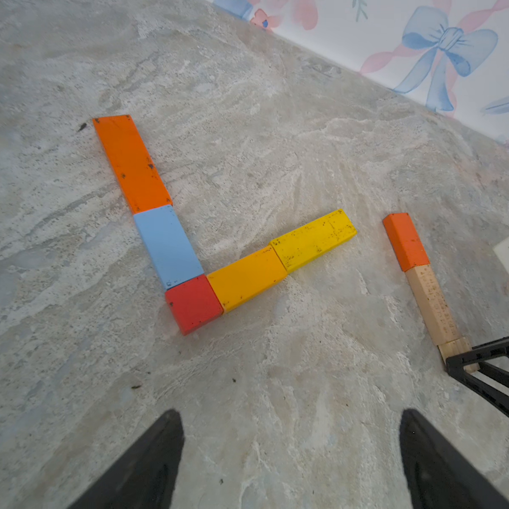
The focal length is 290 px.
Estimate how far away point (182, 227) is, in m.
0.218
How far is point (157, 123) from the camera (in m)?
0.266
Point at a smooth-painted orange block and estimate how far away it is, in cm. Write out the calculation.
Pixel: (144, 191)
Opposite edges: (113, 170), (148, 154)
Size in the image = √((148 − 113)² + (170 − 154)²) = 38 px
True size ≈ 2.9 cm
Depth = focal length × true size / size in the image = 290 × 2.9 / 38 = 22.1 cm
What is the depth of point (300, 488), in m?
0.193
